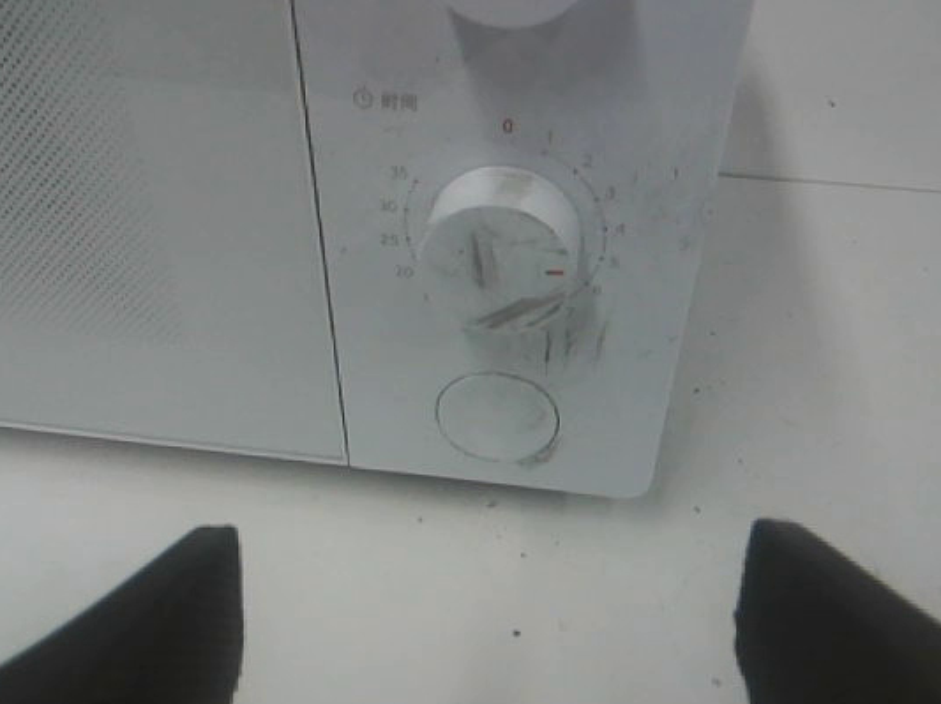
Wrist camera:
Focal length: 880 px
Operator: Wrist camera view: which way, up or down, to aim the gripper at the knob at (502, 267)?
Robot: Nudge it up.
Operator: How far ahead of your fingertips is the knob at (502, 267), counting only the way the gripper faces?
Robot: Still 9.1 centimeters.
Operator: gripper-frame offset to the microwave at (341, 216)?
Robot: 3.5 centimeters left, 2.8 centimeters up and 11.3 centimeters forward in the gripper frame.
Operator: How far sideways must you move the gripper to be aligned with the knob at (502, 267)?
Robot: 0.4 centimeters right.
